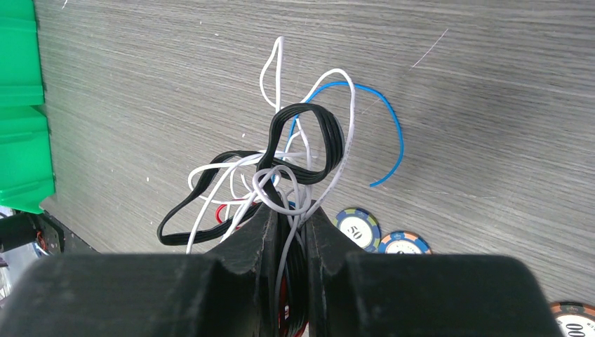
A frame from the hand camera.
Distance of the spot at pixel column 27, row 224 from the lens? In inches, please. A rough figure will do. Depth: 23in.
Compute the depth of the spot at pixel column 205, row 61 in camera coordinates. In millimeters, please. 282mm, roughly.
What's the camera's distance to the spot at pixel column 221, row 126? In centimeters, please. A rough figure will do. 29cm.
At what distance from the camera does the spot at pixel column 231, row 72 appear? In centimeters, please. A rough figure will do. The camera is 27cm from the spot at pixel column 231, row 72.
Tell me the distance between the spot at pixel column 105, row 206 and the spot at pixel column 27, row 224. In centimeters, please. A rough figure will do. About 27cm.
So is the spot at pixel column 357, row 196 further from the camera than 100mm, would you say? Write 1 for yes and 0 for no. 1
